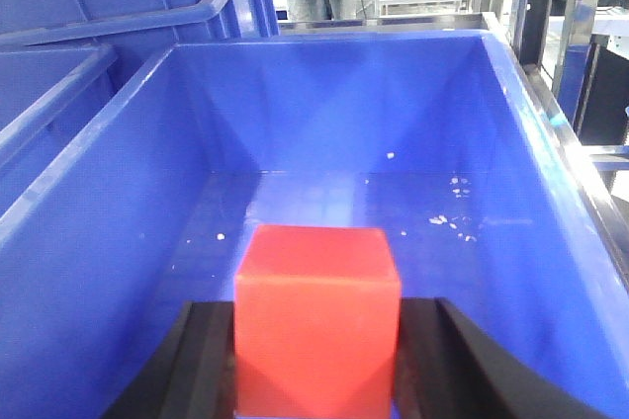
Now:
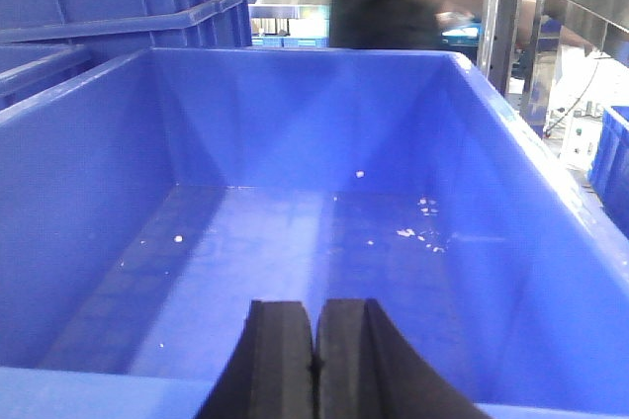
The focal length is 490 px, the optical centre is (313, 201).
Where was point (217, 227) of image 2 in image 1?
[255, 221]
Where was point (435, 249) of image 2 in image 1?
[467, 238]
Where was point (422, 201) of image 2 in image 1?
[454, 180]
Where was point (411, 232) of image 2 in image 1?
[444, 219]
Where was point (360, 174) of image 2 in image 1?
[390, 155]
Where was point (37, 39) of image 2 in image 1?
[62, 38]
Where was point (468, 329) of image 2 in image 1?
[499, 332]
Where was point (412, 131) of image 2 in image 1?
[443, 113]
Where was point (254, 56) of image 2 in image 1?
[279, 48]
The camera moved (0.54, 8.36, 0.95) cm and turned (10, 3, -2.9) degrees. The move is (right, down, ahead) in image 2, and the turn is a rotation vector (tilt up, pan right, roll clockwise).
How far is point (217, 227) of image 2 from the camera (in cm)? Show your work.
Same point in image 1: (255, 221)
Lens distortion: small
Corrected for the turn = (255, 221) rotated by (-10, -3, 2.9) degrees = (224, 305)
Shift in y = 305 - 227 = 78 px
Pixels from centre = 305 - 201 = 104 px
Depth = (focal length · move down - pixels from centre · move ahead) / shift = (490 · 8.36 - 104 · 0.95) / 78 = (4096.4 - 98.8) / 78 = 3997.6 / 78 = 51.3 cm
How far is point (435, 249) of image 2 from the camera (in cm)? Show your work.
Same point in image 1: (467, 238)
Lens distortion: small
Corrected for the turn = (467, 238) rotated by (-10, -3, 2.9) degrees = (439, 332)
Shift in y = 332 - 249 = 83 px
Pixels from centre = 332 - 201 = 131 px
Depth = (focal length · move down - pixels from centre · move ahead) / shift = (490 · 8.36 - 131 · 0.95) / 83 = (4096.4 - 124.45) / 83 = 3971.95 / 83 = 47.9 cm
